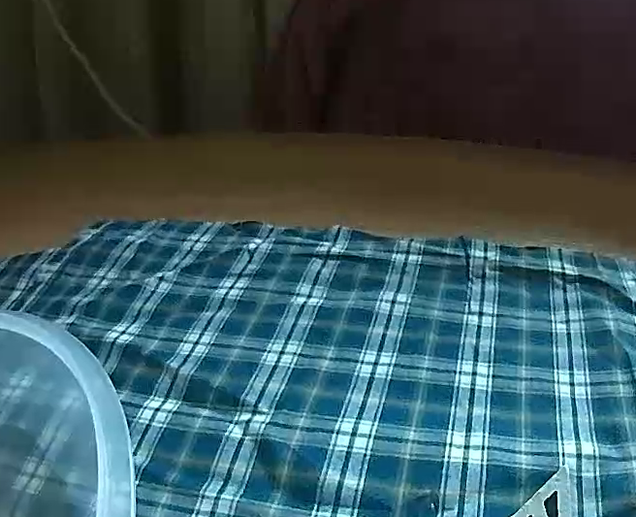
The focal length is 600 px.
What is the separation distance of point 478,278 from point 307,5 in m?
0.369

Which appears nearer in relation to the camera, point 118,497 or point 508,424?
point 118,497

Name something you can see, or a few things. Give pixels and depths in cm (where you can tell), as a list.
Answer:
- maroon chair (556,34): 42.7 cm
- clear plastic bowl (99,488)

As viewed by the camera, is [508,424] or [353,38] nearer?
[508,424]

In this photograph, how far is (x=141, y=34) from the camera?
0.612 meters

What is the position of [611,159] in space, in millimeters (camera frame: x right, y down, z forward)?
(221, -87, 424)

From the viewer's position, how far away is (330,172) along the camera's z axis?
0.382 m

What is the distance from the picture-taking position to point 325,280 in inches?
10.62

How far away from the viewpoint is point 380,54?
0.499m

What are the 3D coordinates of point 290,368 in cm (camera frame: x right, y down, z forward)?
(-1.1, 4.0, 22.3)

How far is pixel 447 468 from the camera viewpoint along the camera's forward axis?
0.571 ft

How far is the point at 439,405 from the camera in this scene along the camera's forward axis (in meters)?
0.200

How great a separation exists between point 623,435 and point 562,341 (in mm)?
54

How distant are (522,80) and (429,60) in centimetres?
7.8

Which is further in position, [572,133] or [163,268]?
[572,133]

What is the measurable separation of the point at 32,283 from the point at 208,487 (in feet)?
0.581

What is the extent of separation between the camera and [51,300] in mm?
277

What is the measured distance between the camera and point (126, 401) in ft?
0.701
